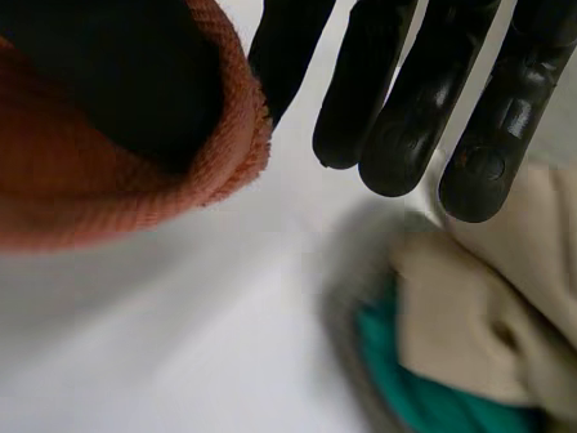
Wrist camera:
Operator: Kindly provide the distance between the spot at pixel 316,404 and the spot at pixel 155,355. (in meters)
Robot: 0.113
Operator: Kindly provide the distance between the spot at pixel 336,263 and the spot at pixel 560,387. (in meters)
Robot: 0.169
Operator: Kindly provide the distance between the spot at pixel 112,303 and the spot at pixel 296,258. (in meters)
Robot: 0.135
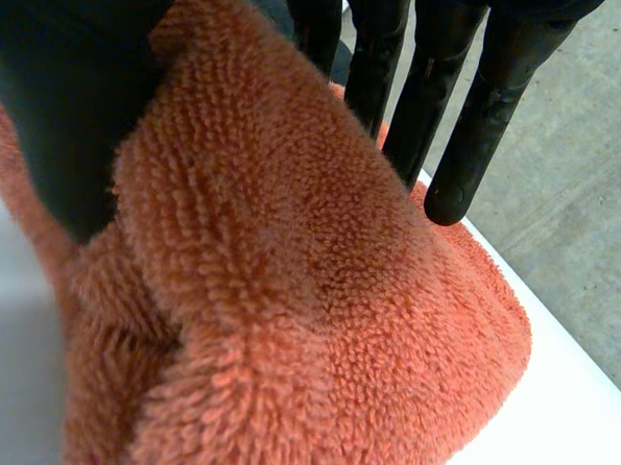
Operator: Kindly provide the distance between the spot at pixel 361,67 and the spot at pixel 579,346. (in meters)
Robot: 0.565
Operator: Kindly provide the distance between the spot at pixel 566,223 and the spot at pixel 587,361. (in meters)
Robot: 0.190
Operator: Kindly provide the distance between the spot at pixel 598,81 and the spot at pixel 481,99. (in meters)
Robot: 0.602
